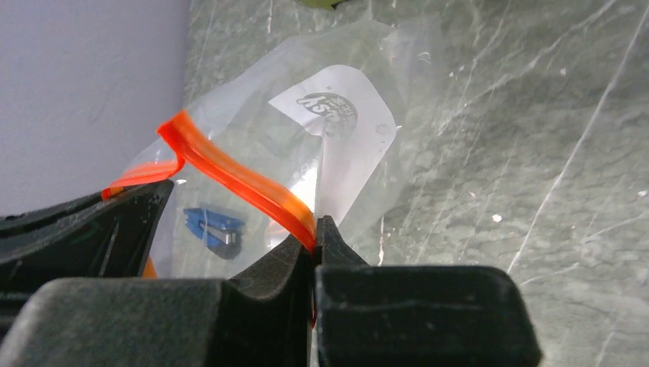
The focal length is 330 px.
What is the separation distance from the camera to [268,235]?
49.1cm

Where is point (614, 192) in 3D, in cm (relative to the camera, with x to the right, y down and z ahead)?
(20.9, 0.8, 24.2)

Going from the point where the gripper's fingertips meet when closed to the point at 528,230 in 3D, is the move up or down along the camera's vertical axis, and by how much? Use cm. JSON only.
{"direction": "down", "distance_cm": 2.2}

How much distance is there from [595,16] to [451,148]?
14.7 cm

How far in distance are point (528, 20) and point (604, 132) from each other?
0.377ft

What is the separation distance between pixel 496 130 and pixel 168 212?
0.65 metres

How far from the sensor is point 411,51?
35.6 cm

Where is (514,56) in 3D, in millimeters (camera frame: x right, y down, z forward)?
(163, -110, 291)

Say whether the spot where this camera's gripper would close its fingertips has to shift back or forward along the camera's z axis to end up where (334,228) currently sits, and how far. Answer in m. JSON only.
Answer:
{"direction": "back", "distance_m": 0.025}

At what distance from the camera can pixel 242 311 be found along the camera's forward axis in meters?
0.04

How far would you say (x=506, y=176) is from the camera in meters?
0.29

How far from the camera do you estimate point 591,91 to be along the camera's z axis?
254 millimetres

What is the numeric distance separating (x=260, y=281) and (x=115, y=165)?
67.6 cm

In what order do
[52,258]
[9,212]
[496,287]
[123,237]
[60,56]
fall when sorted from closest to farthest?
[496,287] → [52,258] → [123,237] → [9,212] → [60,56]

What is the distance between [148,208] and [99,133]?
1.660 ft

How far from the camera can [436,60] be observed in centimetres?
33.7

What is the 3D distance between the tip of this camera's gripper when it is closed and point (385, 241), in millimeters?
230

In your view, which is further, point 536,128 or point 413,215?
point 413,215

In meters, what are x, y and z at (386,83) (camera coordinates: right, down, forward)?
(0.064, -0.111, 0.374)

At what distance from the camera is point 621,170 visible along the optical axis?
0.24 meters

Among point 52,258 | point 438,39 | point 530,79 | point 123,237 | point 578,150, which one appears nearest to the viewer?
point 52,258

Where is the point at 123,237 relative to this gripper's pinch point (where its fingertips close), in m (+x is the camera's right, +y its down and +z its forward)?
(-0.124, 0.016, 0.058)

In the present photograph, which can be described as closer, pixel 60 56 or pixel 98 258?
pixel 98 258

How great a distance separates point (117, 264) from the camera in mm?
206

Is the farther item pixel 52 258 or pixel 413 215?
pixel 413 215

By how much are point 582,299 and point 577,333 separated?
2.7 cm

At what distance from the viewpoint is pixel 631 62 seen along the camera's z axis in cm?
24.0
